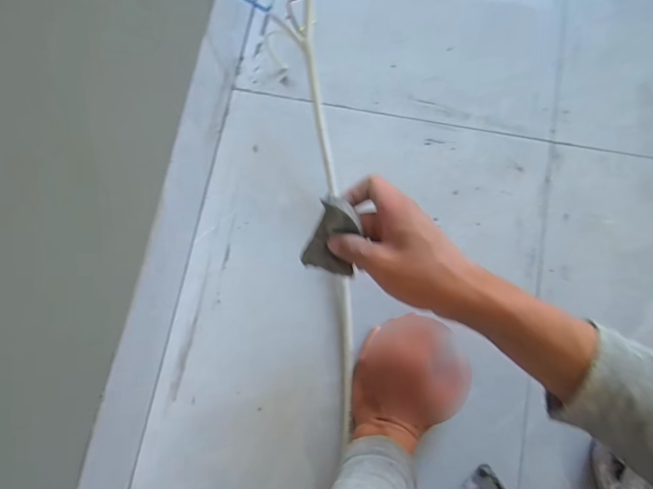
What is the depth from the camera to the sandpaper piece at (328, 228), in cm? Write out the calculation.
Edge pixels: (345, 199), (325, 270)
Actual size parallel to the image plane ≈ 6.4 cm
Apparent size = √((345 − 325)² + (270 − 199)²) = 74 px
Focal length ≈ 380 px
Depth = focal length × actual size ÷ apparent size = 380 × 6.4 ÷ 74 = 32.9 cm
